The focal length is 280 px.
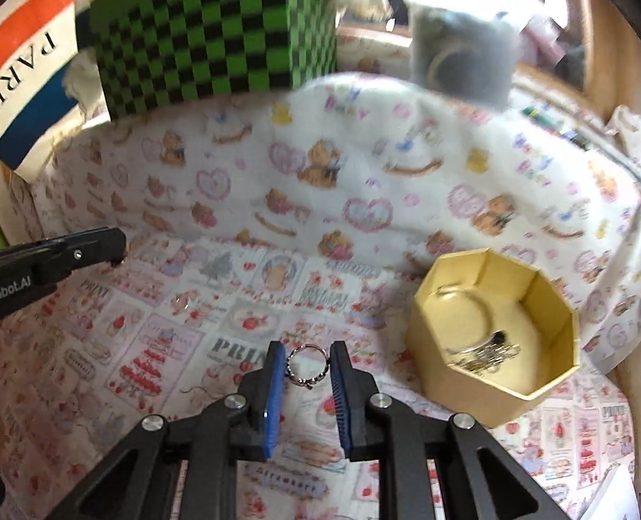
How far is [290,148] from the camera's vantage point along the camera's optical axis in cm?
18.3

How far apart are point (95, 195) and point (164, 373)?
0.910ft

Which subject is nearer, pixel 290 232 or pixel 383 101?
pixel 383 101

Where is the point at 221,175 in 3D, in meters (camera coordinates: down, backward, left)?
(-0.072, -0.213, 0.082)

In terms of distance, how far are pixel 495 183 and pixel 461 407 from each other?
0.147 meters

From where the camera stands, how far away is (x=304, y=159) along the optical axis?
187 millimetres

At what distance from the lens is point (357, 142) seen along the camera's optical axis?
169mm

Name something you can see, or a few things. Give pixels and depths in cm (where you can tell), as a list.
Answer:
- gold box (443, 361): 12.6 cm
- silver ring (306, 367)
- patterned cloth (184, 334): 17.4 cm

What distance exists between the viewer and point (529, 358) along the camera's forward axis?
147 mm

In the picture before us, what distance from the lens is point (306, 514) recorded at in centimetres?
9.1

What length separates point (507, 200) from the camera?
0.160 m

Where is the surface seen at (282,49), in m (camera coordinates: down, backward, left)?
(-0.118, -0.118, 0.019)

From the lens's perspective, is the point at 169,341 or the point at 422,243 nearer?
the point at 169,341

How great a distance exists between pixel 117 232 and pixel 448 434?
19.2 cm

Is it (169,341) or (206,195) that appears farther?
(206,195)

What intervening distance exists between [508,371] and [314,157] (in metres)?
0.202

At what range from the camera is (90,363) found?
142mm

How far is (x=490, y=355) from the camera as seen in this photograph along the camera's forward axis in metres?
0.153
